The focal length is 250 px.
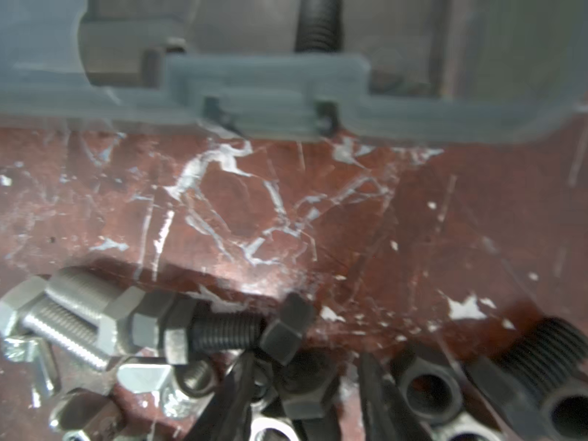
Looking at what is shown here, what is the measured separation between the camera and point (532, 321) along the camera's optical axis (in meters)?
0.083

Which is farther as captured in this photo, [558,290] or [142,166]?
[142,166]

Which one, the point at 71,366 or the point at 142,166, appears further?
the point at 71,366

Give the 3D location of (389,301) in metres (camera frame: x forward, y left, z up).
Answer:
(0.094, -0.037, -0.029)

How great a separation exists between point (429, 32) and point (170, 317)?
130 mm

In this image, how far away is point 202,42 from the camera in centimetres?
9.8

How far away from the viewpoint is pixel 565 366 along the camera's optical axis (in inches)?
2.82

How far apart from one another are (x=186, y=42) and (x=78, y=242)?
10.1cm

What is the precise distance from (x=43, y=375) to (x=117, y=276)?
0.053m

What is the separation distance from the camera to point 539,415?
0.068 meters

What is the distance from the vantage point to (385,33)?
0.271ft

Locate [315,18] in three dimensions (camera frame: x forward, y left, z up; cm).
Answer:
(7.5, -0.7, 5.7)

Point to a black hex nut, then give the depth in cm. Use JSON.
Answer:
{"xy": [304, 397], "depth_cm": 8.4}

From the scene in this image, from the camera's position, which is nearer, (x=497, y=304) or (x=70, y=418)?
(x=497, y=304)

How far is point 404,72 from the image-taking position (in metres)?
0.083

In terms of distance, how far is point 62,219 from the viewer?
0.126 meters

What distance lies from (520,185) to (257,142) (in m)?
0.094

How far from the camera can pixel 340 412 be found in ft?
0.339
